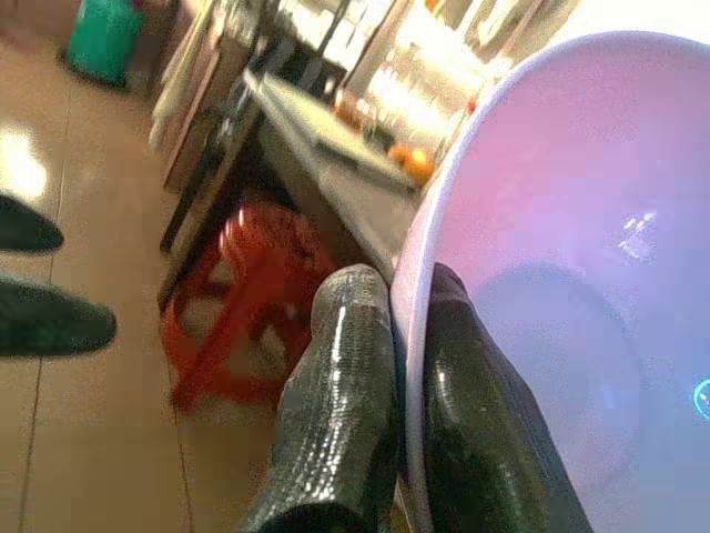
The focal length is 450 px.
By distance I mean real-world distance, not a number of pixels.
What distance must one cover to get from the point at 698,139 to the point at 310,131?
0.792m

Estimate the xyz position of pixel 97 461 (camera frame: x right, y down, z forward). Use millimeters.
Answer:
(-481, 373, 837)

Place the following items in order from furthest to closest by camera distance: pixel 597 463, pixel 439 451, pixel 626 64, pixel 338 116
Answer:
pixel 338 116 > pixel 597 463 > pixel 626 64 > pixel 439 451

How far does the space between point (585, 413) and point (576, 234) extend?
0.056 meters

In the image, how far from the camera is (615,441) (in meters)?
0.139

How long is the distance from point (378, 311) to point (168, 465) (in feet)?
3.211

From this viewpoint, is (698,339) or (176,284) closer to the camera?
(698,339)

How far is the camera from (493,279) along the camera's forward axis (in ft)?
0.453

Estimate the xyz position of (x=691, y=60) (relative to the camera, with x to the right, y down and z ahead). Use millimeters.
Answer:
(71, -42, 95)

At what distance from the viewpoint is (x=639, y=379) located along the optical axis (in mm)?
143

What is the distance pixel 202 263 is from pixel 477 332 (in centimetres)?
110.8

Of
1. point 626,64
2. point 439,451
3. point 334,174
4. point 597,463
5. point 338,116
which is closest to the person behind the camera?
point 439,451

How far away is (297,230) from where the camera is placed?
3.525 feet

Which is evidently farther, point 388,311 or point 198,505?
point 198,505

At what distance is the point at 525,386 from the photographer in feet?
0.211

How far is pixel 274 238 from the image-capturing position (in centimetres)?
98.6

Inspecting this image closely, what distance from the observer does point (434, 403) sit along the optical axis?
6.0 cm

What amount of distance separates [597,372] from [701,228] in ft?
0.173

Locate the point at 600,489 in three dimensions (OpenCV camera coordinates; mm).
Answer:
(75, 69, 136)

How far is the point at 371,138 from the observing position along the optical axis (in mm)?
1142

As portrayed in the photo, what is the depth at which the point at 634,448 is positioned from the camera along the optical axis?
138 millimetres

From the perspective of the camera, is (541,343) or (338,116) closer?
(541,343)

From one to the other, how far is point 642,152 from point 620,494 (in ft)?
0.333
